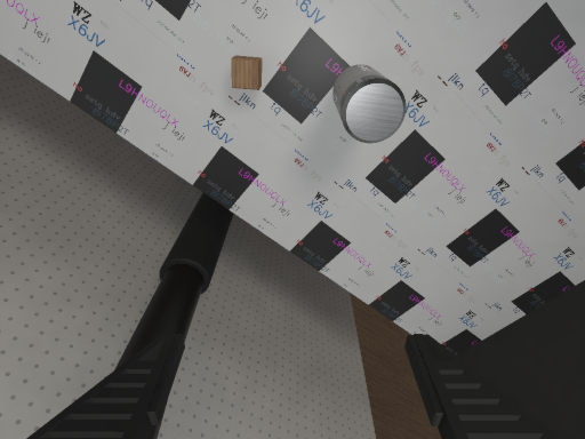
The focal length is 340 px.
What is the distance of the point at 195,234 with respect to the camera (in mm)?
643

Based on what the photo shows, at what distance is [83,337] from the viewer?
0.511 metres

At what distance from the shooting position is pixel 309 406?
71.4 centimetres

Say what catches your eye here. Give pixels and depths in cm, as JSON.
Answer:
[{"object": "cube", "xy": [247, 72], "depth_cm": 41.0}, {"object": "can", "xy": [368, 104], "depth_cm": 34.2}]

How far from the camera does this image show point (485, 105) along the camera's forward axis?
1.500 feet

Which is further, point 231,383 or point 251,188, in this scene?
point 231,383

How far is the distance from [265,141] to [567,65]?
1.318ft

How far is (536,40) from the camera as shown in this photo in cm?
41.7

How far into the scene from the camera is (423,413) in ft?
7.436

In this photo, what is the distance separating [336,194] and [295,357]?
1.465ft

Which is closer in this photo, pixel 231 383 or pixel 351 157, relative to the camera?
pixel 351 157

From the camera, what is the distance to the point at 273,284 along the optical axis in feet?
3.044

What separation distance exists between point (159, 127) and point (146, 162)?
0.486m

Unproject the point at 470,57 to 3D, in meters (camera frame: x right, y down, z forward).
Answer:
(0.225, -0.205, 0.428)

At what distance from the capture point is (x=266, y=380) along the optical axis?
0.687 metres

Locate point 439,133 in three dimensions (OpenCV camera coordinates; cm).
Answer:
(20.8, -12.2, 47.8)

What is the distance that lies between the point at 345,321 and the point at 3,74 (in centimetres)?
109.0

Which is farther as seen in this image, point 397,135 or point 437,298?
point 437,298
